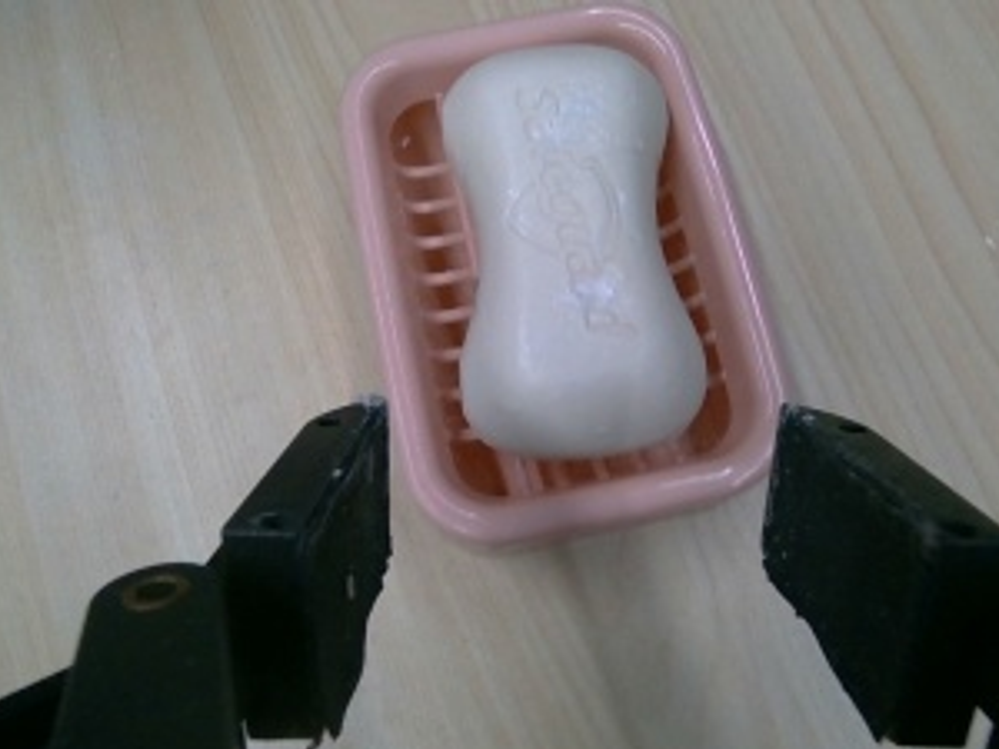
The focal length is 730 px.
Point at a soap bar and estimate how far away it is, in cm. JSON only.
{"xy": [581, 357], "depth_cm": 13.9}
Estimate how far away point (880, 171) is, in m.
0.201
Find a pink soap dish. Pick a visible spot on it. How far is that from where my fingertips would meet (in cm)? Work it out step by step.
Where the fingertips would meet: at (565, 441), depth ≈ 11.2 cm
Pink soap dish: at (501, 497), depth ≈ 15.5 cm
Ahead = object depth - fingertip depth = 15.5 - 11.2 = 4.3 cm
Right of the fingertips ≈ -1.0 cm
Down from the fingertips ≈ 1.5 cm
Total distance = √(ahead² + right² + down²) = √(4.3² + (-1.0)² + 1.5²) = 4.7 cm
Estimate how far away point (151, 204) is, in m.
0.202
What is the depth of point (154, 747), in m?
0.049
